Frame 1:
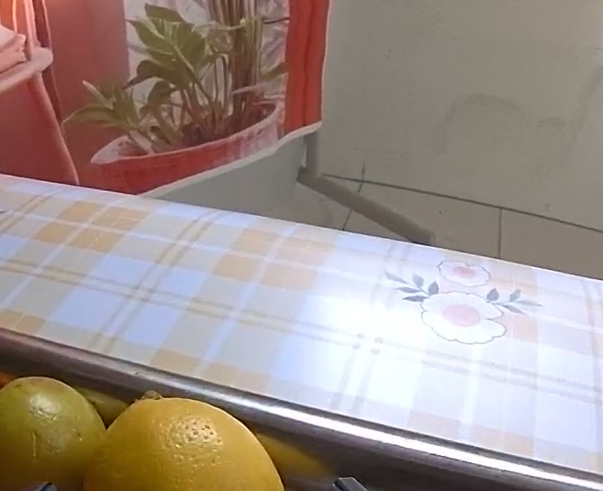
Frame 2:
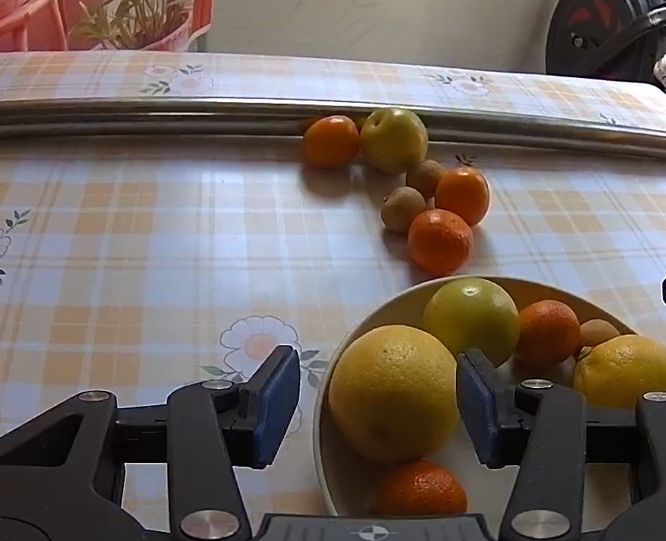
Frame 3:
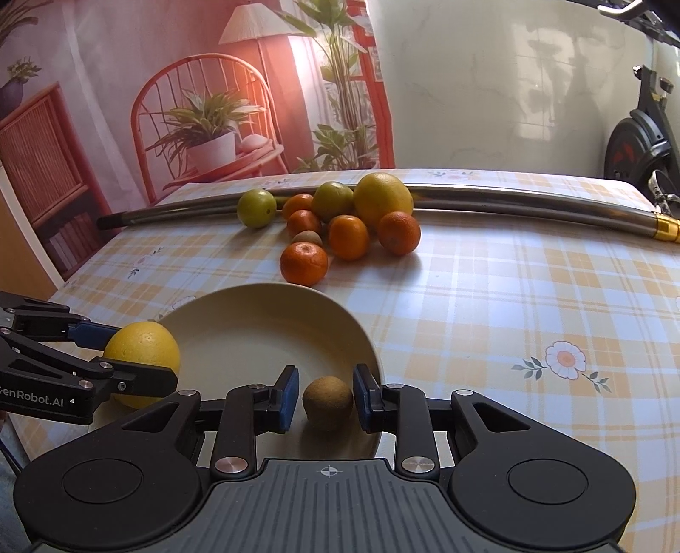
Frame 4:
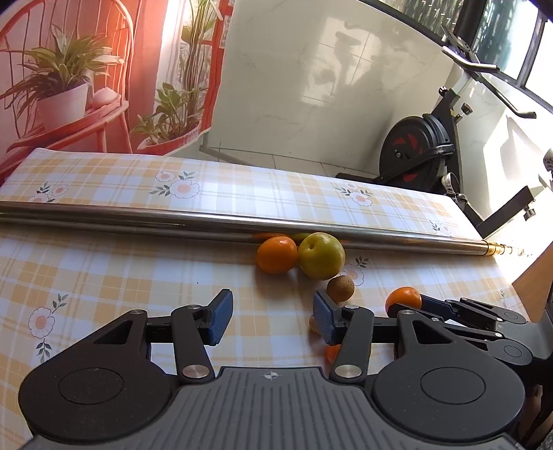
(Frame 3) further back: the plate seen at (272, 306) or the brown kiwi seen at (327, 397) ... plate
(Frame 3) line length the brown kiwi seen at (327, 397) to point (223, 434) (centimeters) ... 6.7
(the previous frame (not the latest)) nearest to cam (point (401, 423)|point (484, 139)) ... point (401, 423)
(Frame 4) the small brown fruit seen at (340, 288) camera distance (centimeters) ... 23.5
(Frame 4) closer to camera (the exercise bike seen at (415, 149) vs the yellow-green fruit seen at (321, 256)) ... yellow-green fruit
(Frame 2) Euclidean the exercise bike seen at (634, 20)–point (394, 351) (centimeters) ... 119.9
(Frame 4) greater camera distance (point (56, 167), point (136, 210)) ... point (56, 167)
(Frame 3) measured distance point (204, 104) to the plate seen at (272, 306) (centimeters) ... 73.3
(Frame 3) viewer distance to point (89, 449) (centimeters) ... 5.1
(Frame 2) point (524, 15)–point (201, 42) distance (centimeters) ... 94.3
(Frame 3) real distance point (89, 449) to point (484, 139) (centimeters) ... 146.7
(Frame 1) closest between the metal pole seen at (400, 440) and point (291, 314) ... metal pole seen at (400, 440)
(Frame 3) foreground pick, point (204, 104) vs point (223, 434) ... point (223, 434)
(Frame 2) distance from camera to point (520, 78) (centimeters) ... 56.8
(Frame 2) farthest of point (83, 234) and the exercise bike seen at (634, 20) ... exercise bike seen at (634, 20)
